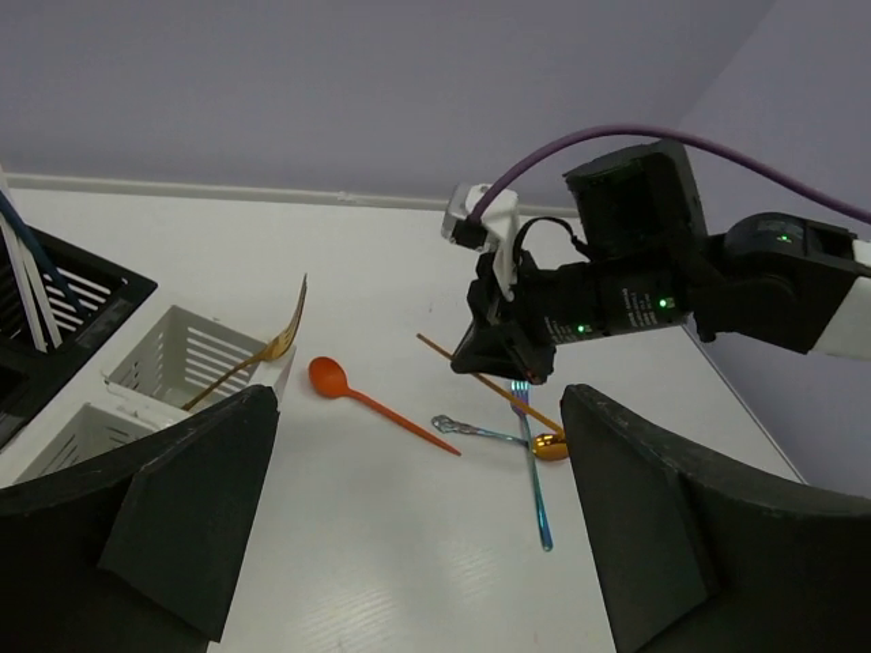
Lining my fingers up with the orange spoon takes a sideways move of 10.3 cm left.
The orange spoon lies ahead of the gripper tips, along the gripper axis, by 21.7 cm.
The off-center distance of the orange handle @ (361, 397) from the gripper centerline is 7.1 cm left.
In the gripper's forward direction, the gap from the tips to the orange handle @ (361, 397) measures 20.5 cm.
